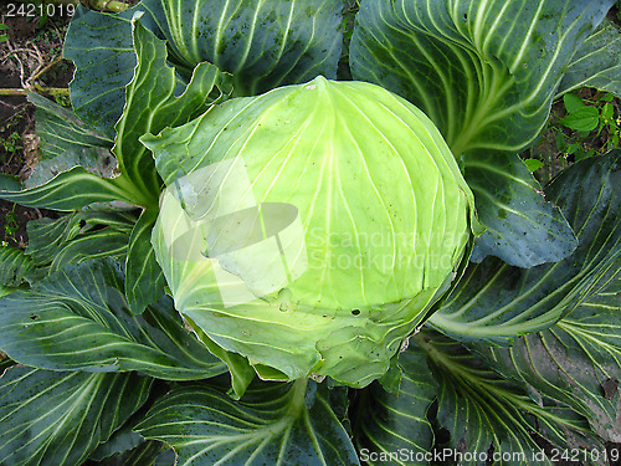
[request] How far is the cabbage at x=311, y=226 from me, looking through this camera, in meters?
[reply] I'd estimate 0.538 meters.
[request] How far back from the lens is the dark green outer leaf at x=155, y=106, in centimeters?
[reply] Approximately 62.6 centimeters.
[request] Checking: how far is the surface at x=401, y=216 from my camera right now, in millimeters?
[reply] Roughly 553 millimeters from the viewpoint.
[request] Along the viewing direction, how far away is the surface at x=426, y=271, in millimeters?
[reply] Depth: 570 millimeters.
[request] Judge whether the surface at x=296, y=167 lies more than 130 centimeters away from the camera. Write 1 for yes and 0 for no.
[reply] 0
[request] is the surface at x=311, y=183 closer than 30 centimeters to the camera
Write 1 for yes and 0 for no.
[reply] 0
